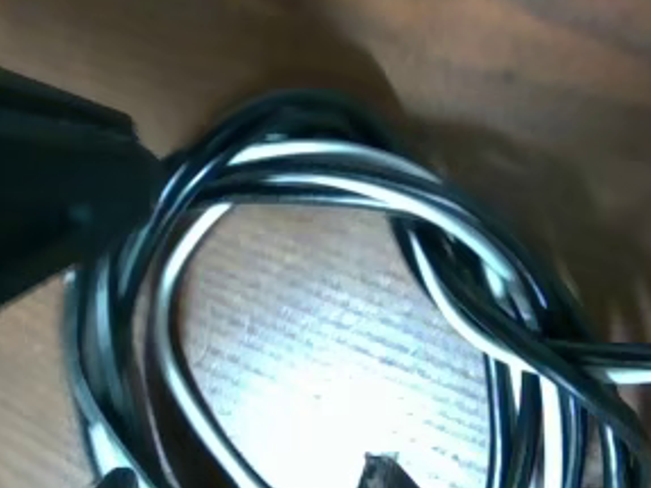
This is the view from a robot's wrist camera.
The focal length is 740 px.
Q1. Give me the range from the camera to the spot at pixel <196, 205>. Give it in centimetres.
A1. Roughly 17.5 cm

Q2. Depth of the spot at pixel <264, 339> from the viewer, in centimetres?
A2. Roughly 17.9 cm

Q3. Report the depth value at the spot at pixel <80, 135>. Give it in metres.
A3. Roughly 0.109 m

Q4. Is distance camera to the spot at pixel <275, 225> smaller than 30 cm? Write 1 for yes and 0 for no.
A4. 1

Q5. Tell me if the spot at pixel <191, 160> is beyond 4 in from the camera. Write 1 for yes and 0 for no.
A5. 1

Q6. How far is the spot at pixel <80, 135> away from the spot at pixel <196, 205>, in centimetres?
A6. Roughly 6.6 cm

